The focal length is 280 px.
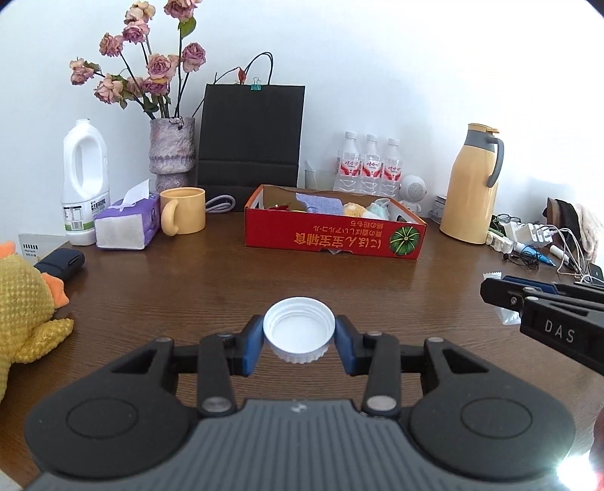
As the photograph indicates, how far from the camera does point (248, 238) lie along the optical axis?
48.9cm

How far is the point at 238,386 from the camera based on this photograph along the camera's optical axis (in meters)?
0.220

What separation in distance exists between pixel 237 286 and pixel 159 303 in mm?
108

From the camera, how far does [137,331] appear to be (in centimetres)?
26.1

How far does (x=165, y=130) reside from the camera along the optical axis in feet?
1.984

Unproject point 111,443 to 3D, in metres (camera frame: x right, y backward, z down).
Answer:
(-0.039, -0.038, 0.039)

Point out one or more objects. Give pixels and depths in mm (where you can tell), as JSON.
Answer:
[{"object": "white jug", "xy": [83, 181], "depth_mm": 422}, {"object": "black bag", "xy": [251, 136], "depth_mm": 640}, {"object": "tissue pack", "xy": [127, 223], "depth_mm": 413}, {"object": "yellow mug", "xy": [183, 215], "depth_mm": 512}, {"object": "yellow thermos", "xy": [472, 185], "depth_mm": 603}, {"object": "yellow plush duck", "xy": [23, 298]}]

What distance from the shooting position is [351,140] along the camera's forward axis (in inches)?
28.42

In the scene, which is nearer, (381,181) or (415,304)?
(415,304)

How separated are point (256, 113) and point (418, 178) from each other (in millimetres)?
482

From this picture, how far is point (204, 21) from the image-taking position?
58.4 cm

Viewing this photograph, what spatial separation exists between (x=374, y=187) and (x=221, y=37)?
0.631m

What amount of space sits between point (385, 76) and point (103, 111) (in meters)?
0.885

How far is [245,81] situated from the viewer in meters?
0.668

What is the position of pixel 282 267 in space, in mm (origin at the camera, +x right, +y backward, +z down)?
(-28, -435, 22)

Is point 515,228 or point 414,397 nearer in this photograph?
point 414,397

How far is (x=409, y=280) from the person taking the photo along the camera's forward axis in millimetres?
430

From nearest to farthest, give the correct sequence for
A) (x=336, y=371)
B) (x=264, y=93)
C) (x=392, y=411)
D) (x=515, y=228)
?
(x=392, y=411) < (x=336, y=371) < (x=264, y=93) < (x=515, y=228)
